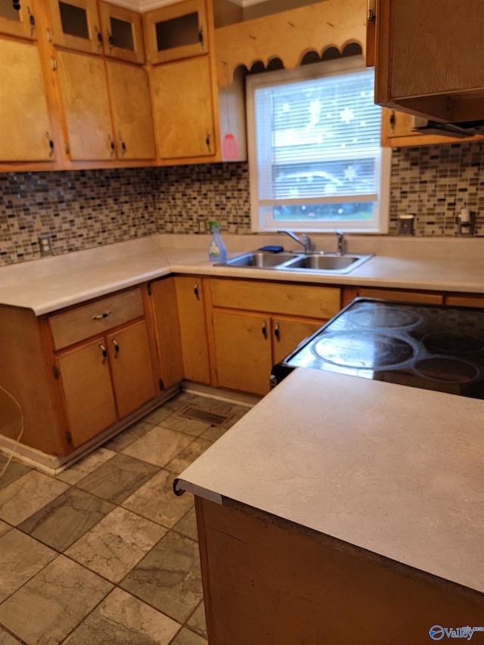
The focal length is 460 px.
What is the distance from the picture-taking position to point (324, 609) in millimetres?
806

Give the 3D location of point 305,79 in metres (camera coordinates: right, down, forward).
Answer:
(0.38, -1.45, 2.76)

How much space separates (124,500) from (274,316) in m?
1.21

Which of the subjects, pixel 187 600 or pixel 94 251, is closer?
pixel 187 600

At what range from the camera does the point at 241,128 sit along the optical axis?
117 inches

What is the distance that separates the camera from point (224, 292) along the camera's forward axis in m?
2.70

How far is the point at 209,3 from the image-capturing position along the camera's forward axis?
2.56 metres

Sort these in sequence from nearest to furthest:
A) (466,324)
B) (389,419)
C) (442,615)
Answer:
1. (442,615)
2. (389,419)
3. (466,324)

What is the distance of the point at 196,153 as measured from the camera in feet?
9.36

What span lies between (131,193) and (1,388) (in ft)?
5.26

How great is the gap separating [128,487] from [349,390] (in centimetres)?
151

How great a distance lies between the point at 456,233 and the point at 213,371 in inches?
63.8

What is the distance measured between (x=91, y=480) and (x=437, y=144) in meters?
2.49

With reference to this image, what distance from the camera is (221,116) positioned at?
2.76m

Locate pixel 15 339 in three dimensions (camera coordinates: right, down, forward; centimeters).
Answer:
(-109, 8, 222)

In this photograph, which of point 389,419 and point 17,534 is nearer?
point 389,419

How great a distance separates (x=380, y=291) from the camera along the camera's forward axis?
7.29ft

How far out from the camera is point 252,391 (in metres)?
2.81

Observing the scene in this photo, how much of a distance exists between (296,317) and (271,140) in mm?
1250

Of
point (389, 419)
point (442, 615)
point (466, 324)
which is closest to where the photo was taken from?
point (442, 615)

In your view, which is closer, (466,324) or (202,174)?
(466,324)

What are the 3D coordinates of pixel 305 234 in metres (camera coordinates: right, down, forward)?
(0.41, -0.57, 2.96)

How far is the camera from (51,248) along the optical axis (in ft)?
8.98
